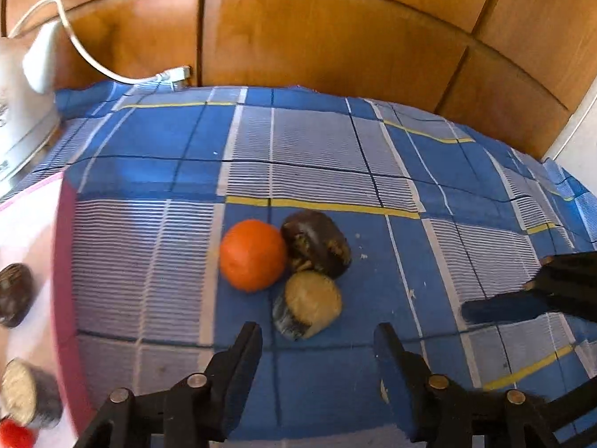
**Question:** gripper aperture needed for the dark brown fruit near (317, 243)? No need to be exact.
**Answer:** ~3cm.

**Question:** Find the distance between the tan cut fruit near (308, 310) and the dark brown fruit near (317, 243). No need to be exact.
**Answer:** ~4cm.

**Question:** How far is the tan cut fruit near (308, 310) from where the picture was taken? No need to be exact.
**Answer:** ~14cm.

